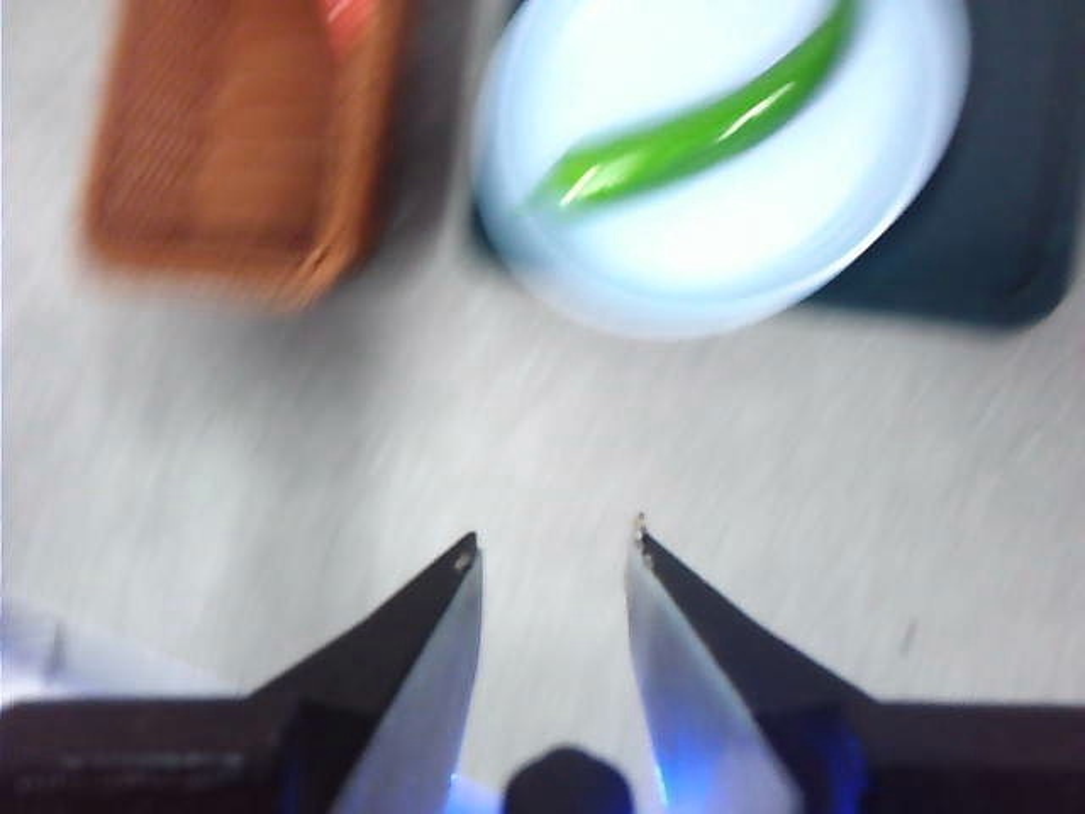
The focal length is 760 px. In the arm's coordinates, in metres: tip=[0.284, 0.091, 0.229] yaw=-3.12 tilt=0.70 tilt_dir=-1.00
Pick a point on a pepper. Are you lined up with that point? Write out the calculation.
Pepper: at (616, 168)
Where the gripper would land if lowered straight down: (764, 578)
Offset right in the picture ≈ -0.057 m
Offset up in the picture ≈ 0.189 m
Picture right, in the arm's axes = (cos(yaw), sin(yaw)) = (cos(-3.12), sin(-3.12)) = (-1.000, -0.022)
Picture up, in the arm's axes = (-sin(yaw), cos(yaw)) = (0.022, -1.000)
Move = offset right × picture right + offset up × picture up = -0.057 × (-1.000, -0.022) + 0.189 × (0.022, -1.000) = (0.061, -0.188) m
Goal = tip + move = (0.284, 0.091) + (0.061, -0.188) = (0.345, -0.097) m
Length of the move = √(0.061² + (-0.188)²) = 0.198 m
Lined up (within 0.02 m)? 0.198 ≥ 0.02, so no
